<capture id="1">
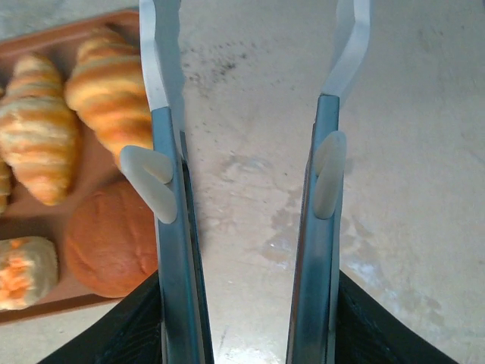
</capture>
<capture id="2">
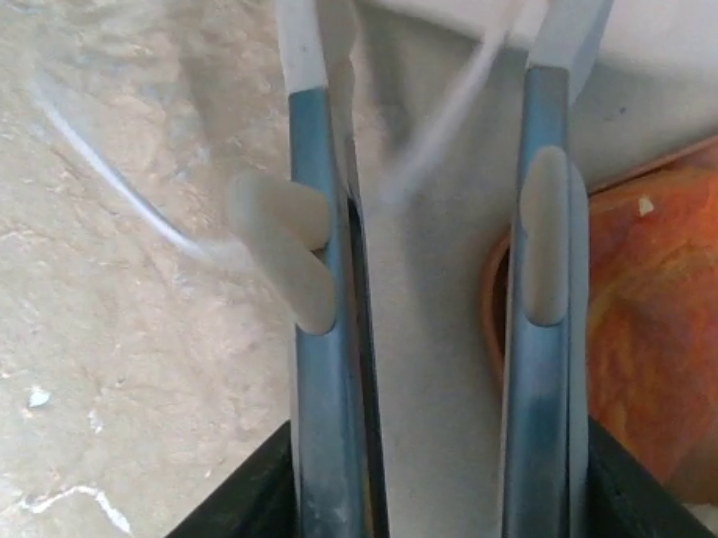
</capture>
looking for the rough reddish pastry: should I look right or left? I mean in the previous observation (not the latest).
left
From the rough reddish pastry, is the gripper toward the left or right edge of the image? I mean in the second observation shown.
left
